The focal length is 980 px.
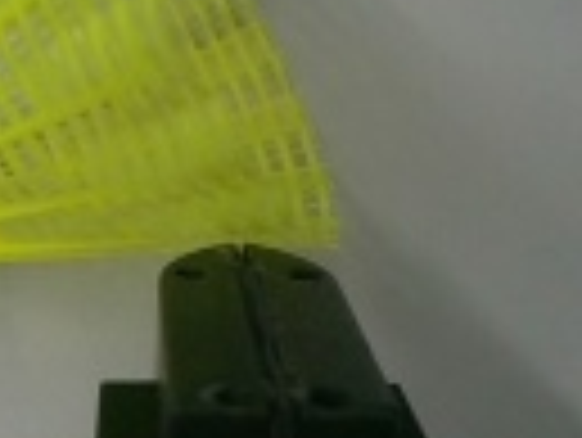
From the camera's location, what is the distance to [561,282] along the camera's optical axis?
0.130 meters

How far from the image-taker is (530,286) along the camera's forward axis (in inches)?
5.12

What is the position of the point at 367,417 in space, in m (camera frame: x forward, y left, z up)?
(0.075, -0.005, -0.015)

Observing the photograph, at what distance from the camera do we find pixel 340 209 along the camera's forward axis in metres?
0.136

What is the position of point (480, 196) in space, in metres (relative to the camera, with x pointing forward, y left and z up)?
(0.135, -0.024, 0.003)

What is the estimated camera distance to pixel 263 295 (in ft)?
0.307

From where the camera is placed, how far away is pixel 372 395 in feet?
0.256

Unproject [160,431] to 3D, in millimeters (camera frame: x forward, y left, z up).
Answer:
(78, 11, -17)

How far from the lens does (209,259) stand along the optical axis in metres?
0.103

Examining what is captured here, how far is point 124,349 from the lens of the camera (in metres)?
0.129

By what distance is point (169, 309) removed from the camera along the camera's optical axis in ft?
0.297

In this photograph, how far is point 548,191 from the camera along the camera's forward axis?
0.135 meters
